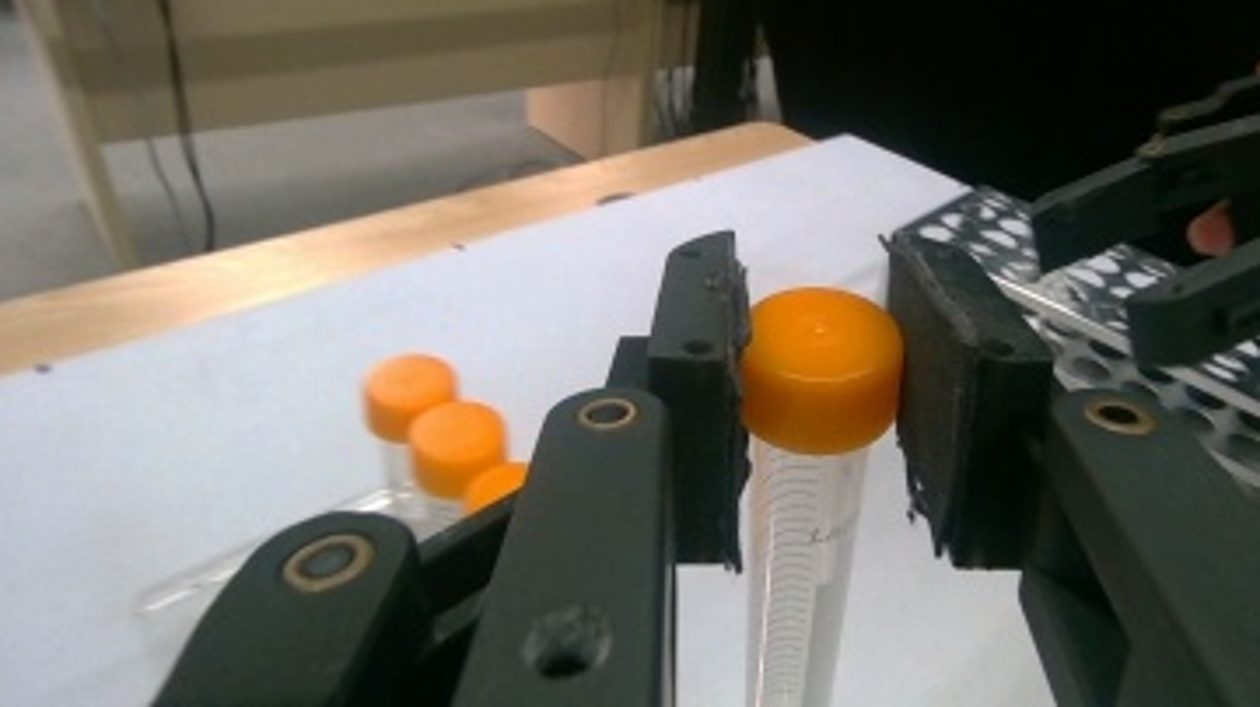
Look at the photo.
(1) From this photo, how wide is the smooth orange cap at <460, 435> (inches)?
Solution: 0.8 inches
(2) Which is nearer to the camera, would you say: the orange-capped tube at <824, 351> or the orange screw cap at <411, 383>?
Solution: The orange-capped tube
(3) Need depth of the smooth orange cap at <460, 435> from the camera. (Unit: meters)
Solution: 0.168 meters
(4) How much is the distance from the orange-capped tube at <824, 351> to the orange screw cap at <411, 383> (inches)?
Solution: 4.8 inches
